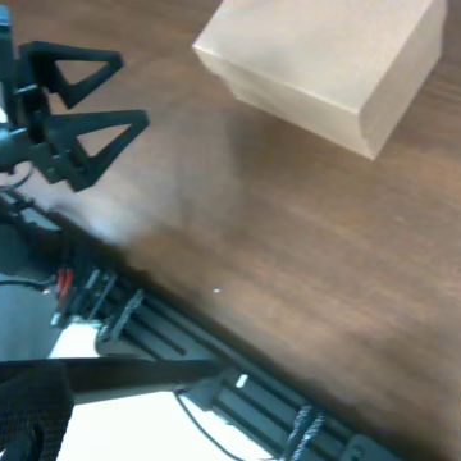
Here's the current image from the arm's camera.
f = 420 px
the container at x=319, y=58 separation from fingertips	327 mm
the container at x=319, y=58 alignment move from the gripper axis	right: 41 mm, up: 57 mm
